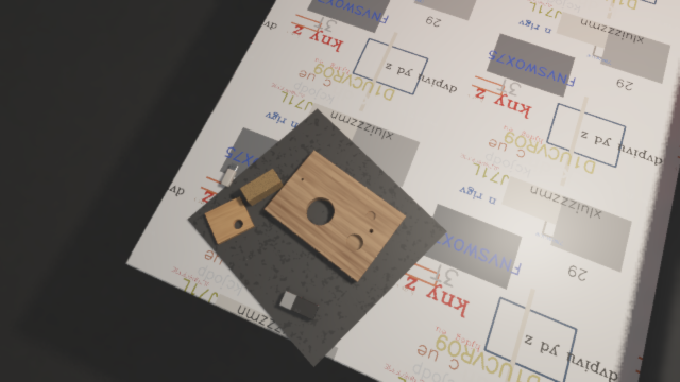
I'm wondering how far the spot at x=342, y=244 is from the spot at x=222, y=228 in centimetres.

19.9cm

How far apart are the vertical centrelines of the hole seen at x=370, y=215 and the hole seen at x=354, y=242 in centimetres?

5.0cm

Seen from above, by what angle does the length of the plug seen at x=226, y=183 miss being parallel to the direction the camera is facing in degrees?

25 degrees

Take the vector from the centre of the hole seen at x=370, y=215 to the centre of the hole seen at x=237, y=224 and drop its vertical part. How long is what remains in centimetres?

21.9cm

